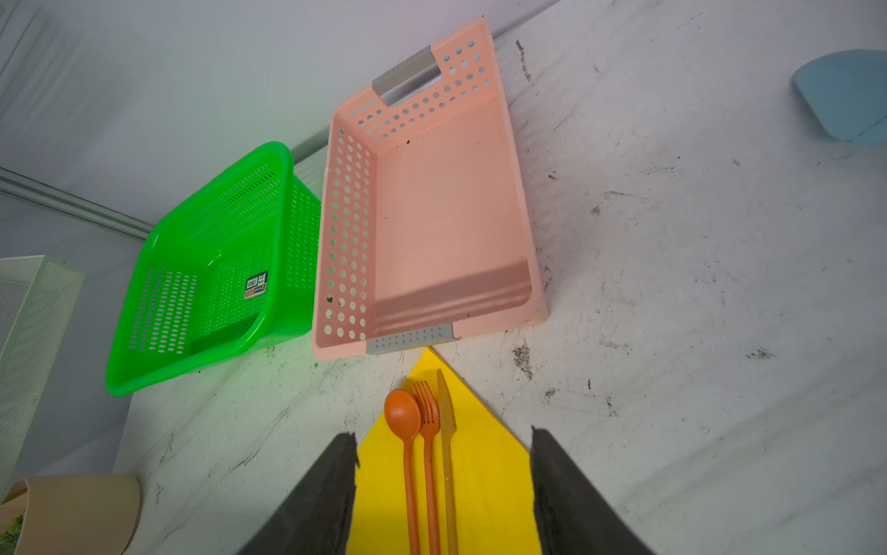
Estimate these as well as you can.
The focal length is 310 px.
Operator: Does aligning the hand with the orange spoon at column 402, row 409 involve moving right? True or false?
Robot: false
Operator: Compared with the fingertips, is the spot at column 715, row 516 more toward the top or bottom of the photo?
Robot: bottom
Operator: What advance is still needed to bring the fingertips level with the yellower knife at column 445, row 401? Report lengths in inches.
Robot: 6
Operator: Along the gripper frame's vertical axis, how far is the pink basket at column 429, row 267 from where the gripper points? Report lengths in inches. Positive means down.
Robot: 3
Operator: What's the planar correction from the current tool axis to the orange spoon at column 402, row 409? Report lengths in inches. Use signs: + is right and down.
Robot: (-1, 6)
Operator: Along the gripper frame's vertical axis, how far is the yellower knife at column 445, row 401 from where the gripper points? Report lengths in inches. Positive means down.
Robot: 6
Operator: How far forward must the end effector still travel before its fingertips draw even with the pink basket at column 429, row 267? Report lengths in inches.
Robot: 10
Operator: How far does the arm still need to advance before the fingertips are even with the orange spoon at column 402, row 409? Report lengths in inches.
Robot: 6
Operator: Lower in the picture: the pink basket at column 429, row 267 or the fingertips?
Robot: the fingertips
